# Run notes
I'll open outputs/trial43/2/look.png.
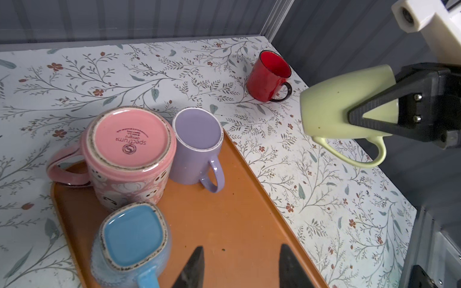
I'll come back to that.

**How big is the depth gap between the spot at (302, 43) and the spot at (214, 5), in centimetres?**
about 13.7 cm

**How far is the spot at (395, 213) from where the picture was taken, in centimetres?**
about 50.2 cm

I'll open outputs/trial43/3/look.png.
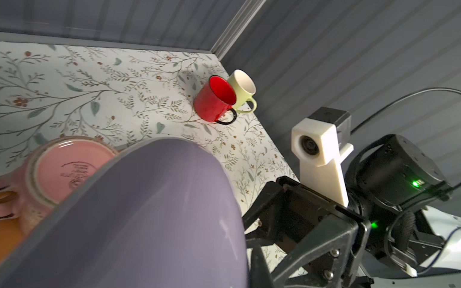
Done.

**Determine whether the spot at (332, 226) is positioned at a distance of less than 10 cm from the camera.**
no

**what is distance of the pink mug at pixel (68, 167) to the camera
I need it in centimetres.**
about 21.1 cm

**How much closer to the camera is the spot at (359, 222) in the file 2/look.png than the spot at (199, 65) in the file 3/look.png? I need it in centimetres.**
21.9 cm

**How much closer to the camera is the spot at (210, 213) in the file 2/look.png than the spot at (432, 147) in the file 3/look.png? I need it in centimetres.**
19.5 cm

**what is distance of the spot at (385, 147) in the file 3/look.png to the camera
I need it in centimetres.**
about 20.8 cm

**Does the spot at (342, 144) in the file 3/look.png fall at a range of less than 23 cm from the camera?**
yes

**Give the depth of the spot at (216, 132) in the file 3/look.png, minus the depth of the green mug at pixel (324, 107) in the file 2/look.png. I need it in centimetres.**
31.7 cm

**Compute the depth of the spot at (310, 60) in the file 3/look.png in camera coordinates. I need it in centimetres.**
about 62.8 cm

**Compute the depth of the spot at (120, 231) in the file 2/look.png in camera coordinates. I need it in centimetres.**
about 17.9 cm

